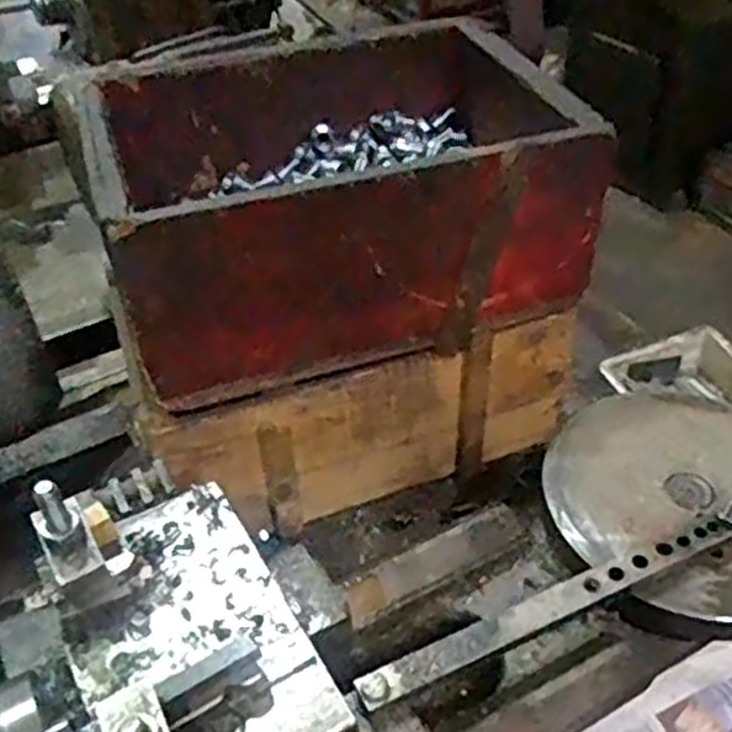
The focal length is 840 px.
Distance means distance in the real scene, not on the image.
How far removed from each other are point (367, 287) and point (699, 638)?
0.311 metres

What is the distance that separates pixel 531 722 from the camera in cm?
47.5

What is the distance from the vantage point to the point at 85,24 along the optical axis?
117.9cm

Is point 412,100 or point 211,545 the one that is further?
point 412,100

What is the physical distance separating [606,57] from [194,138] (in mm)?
2141

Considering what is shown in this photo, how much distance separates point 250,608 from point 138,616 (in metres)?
0.060

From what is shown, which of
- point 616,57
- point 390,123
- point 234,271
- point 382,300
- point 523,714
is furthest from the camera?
point 616,57

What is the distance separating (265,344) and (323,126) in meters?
0.238

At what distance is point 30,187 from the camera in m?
1.418

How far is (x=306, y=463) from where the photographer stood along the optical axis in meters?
0.677

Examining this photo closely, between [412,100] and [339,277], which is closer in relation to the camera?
[339,277]

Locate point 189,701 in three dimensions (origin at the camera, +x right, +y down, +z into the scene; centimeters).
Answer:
(-8.3, 15.8, 39.3)

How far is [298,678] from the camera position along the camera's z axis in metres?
0.420

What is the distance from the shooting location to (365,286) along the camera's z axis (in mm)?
591

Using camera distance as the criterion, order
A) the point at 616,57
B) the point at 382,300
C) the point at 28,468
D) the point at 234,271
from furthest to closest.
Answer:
the point at 616,57 > the point at 28,468 > the point at 382,300 > the point at 234,271

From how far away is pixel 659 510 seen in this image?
551 millimetres

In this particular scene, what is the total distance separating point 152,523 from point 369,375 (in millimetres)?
216

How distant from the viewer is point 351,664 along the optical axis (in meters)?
0.547

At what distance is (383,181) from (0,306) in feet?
0.924

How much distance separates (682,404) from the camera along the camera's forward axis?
0.619 metres

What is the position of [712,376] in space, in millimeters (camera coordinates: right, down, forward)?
(337, 10, 824)

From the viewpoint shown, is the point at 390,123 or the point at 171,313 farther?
the point at 390,123

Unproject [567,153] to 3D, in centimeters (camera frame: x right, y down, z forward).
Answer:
(14.0, -14.7, 58.8)
